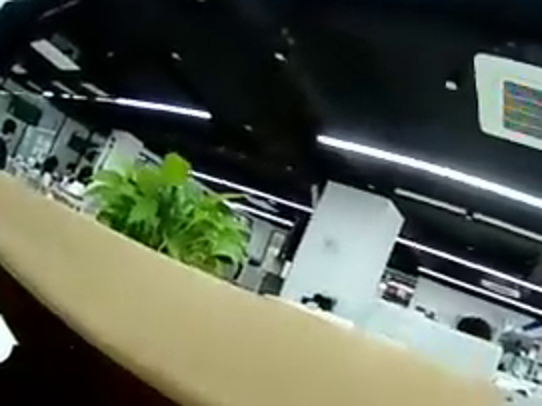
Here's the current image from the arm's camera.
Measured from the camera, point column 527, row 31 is 1949 mm away.
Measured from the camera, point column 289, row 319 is 109 mm away.
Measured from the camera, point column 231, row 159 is 5335 mm away.
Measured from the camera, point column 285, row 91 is 4072 mm away.
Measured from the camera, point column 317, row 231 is 4843 mm away.
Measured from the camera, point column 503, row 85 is 2222 mm away.
